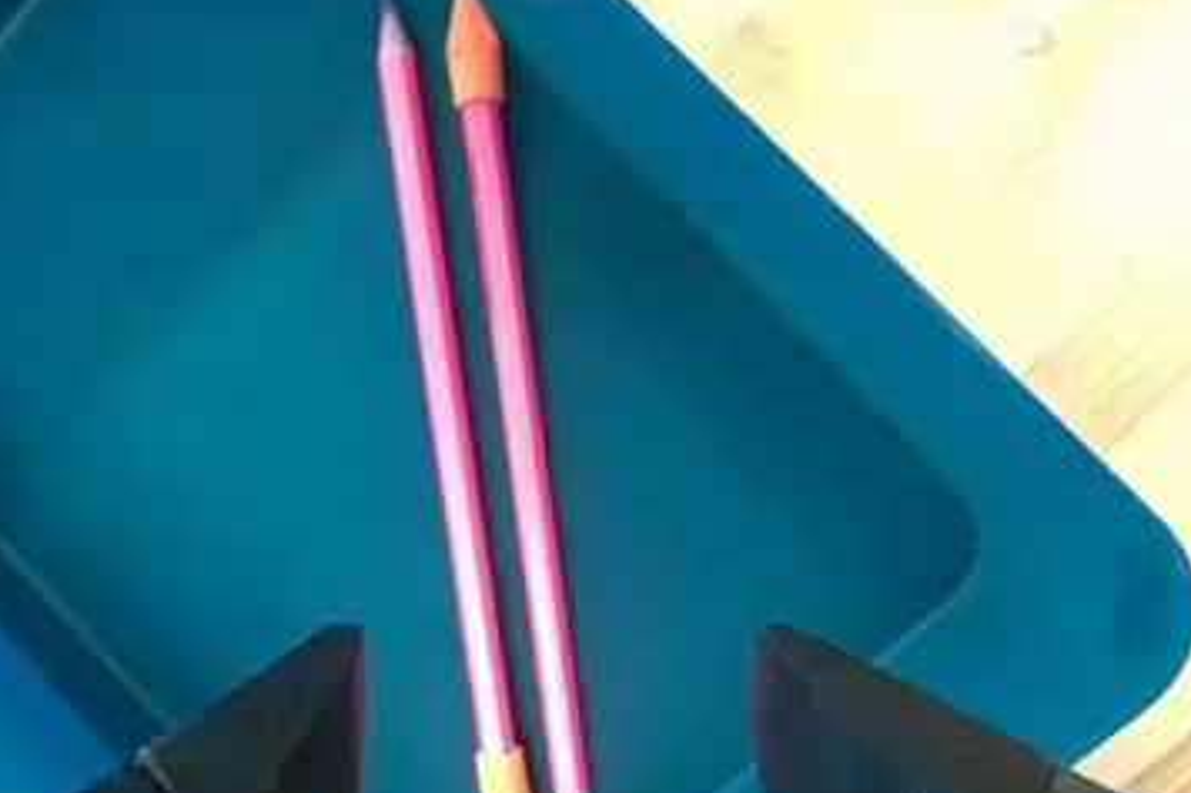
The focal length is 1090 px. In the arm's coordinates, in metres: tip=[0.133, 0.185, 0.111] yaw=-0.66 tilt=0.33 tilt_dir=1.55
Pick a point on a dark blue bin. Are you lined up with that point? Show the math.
Dark blue bin: pixel (5, 383)
Where the gripper would land: (647, 530)
Error right in the image ≈ -0.151 m
Error up in the image ≈ 0.032 m
Image right, in the arm's axes = (cos(yaw), sin(yaw)) = (cos(-0.66), sin(-0.66)) = (0.790, -0.613)
Image up, in the arm's axes = (-sin(yaw), cos(yaw)) = (0.613, 0.790)
Move = error right * image right + error up * image up = -0.151 * (0.790, -0.613) + 0.032 * (0.613, 0.790) = (-0.100, 0.118) m
Target = tip + move = (0.133, 0.185) + (-0.100, 0.118) = (0.033, 0.303) m
Length of the move = sqrt((-0.100)^2 + 0.118^2) = 0.155 m
Lined up (within 0.02 m)? 0.155 >= 0.02, so no
